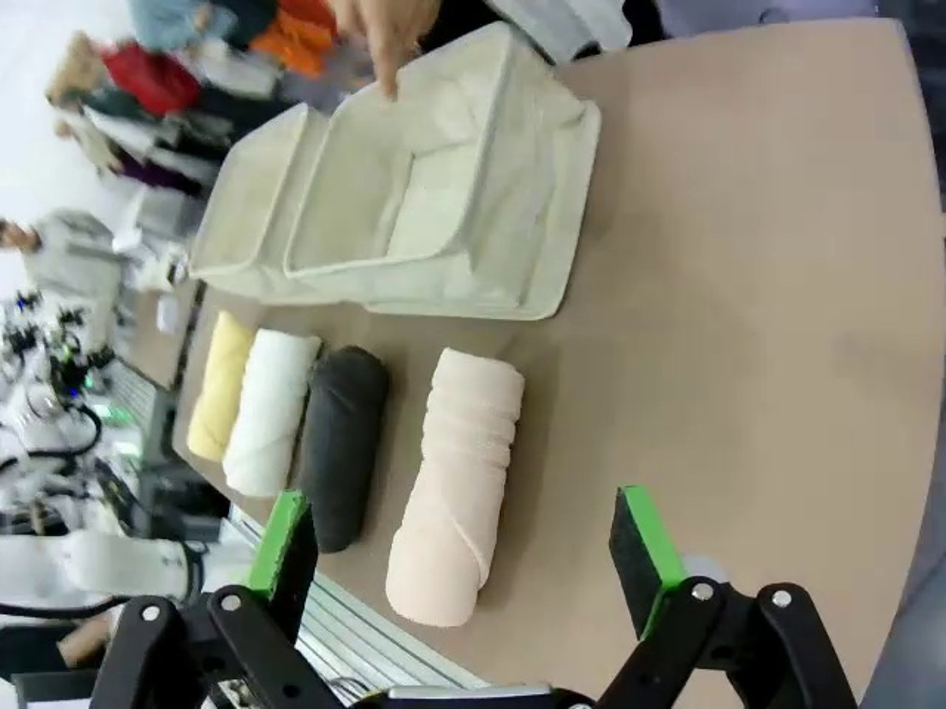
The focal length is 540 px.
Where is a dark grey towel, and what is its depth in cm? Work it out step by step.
Location: (349, 380)
Opposite edges: (321, 551), (356, 347)
Size in the image = sqrt((356 - 321)**2 + (551 - 347)**2) = 207 px
Physical size ~ 21.2 cm
Depth = focal length * physical size / size in the image = 540 * 21.2 / 207 = 55.3 cm
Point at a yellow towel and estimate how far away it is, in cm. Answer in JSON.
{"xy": [218, 405], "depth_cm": 73.9}
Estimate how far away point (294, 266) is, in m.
0.547
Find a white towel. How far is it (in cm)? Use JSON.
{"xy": [257, 458], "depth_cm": 61.6}
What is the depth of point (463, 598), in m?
0.387
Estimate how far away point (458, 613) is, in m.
0.386
